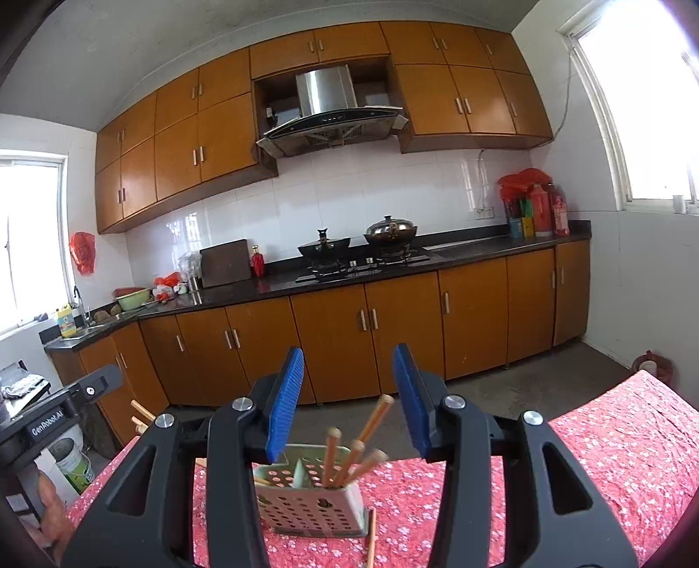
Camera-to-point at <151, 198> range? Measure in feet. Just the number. 4.6
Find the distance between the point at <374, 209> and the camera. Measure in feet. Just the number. 5.7
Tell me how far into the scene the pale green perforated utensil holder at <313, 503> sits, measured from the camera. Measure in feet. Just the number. 0.7
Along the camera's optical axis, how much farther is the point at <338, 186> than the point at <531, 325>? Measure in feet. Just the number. 1.3
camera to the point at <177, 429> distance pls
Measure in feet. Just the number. 0.2
